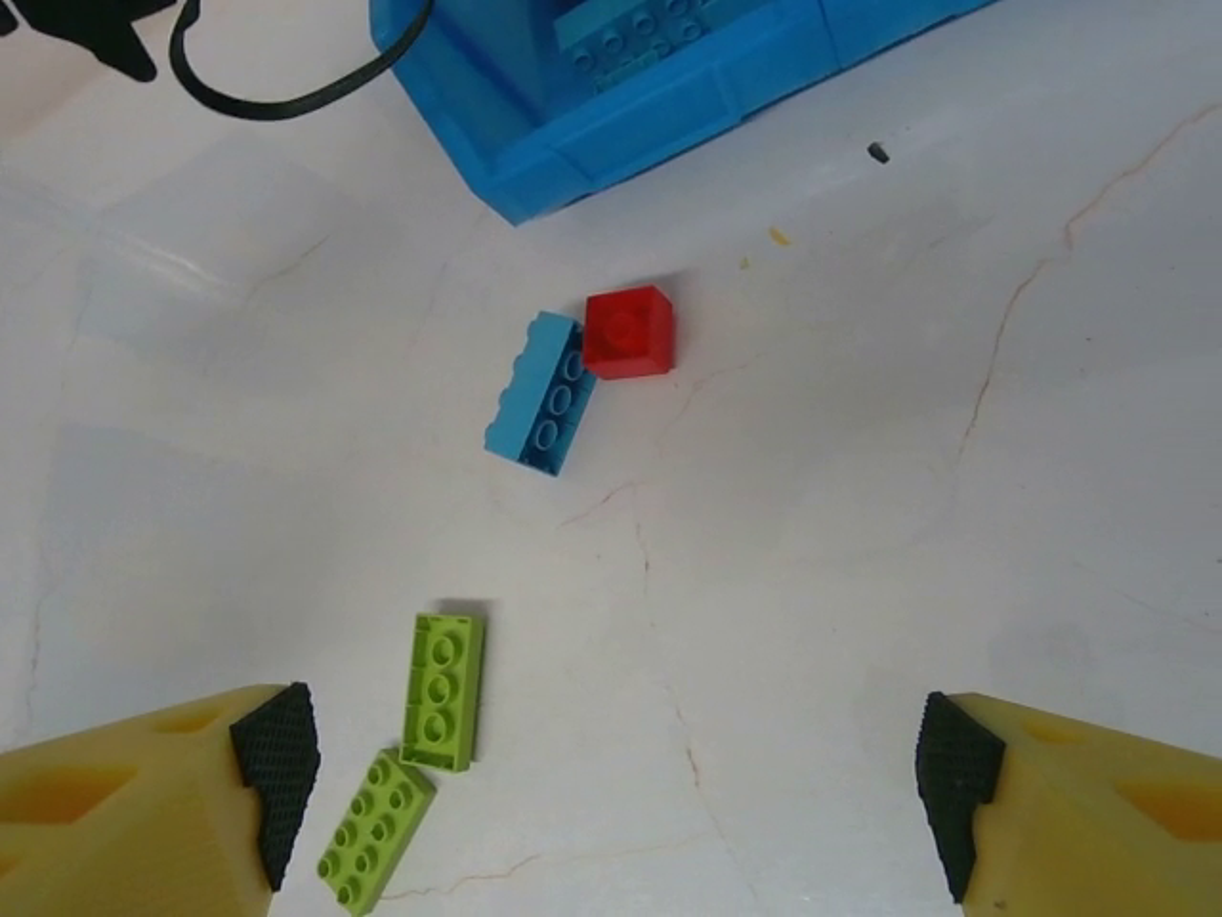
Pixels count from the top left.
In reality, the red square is 3.8 cm wide.
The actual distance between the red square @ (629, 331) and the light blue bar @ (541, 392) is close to 4.3 cm.
